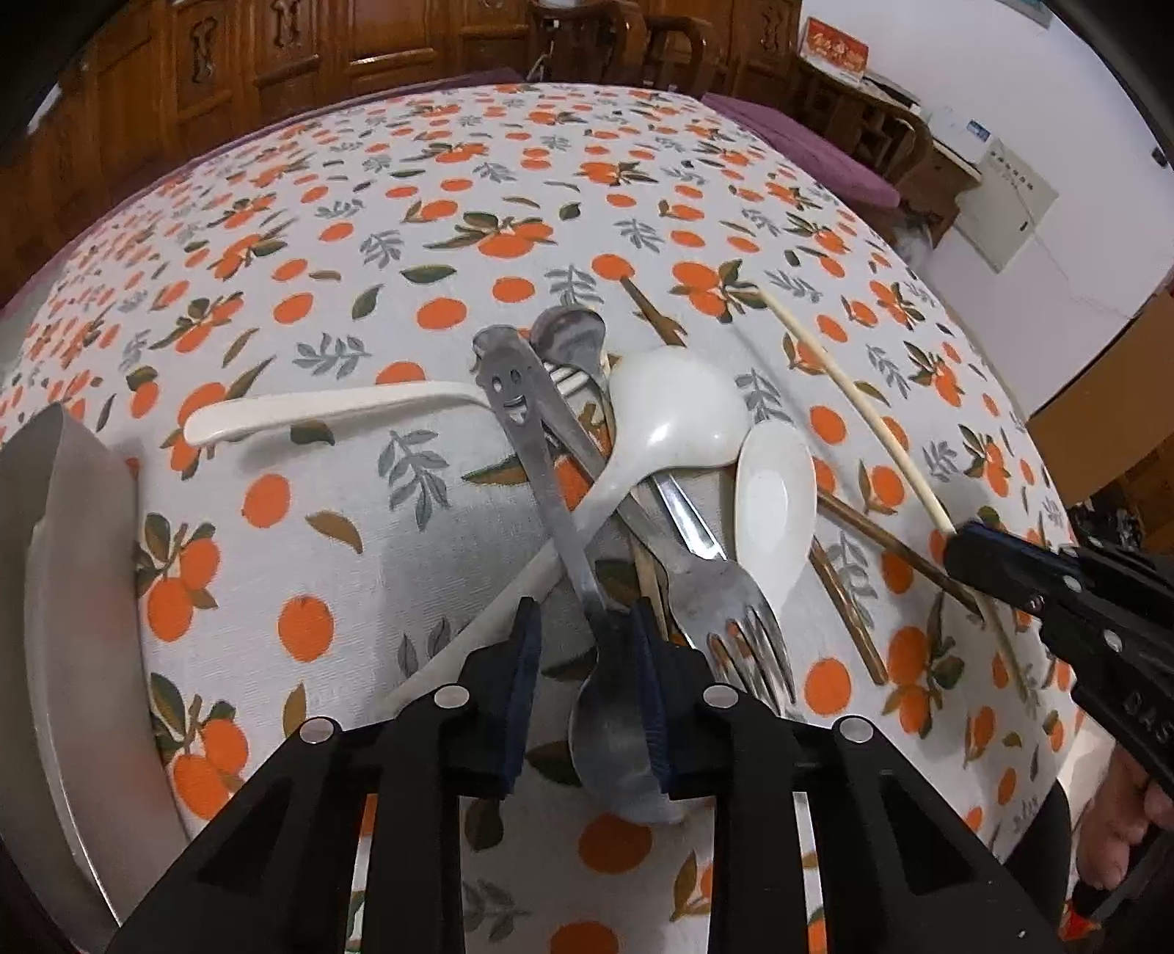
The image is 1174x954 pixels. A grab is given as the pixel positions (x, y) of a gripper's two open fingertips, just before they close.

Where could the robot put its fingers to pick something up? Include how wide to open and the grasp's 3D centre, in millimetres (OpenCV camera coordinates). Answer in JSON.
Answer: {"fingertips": [[791, 395], [836, 397]], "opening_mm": 27, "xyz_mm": [100, -45, 175]}

